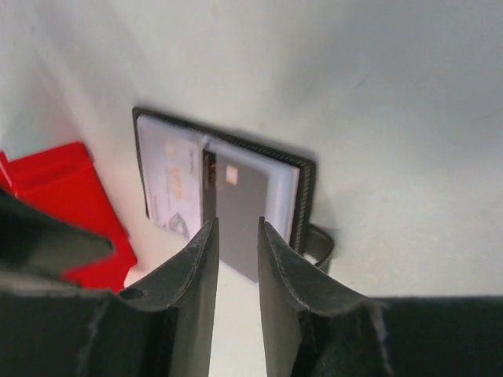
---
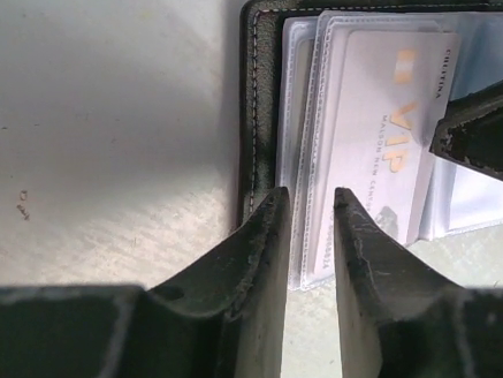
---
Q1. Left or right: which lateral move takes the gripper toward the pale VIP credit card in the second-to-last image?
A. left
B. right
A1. A. left

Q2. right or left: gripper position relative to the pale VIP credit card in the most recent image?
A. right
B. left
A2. B. left

